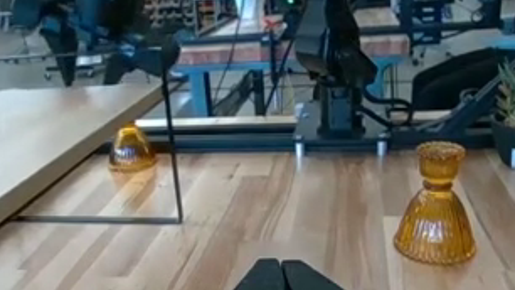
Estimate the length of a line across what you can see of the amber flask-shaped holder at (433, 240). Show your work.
Physical size ~ 10.3 cm
Opposite edges: (435, 142), (435, 263)
Apparent size = 263 - 142 = 121 px
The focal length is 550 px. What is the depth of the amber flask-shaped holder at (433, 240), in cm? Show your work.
Depth = focal length * physical size / apparent size = 550 * 10.3 / 121 = 46.8 cm
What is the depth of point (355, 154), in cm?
71.3
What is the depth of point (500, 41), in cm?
173.1
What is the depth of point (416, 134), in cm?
71.3
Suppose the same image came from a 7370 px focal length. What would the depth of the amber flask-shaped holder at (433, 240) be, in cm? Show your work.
Depth = focal length * physical size / apparent size = 7370 * 10.3 / 121 = 627.4 cm
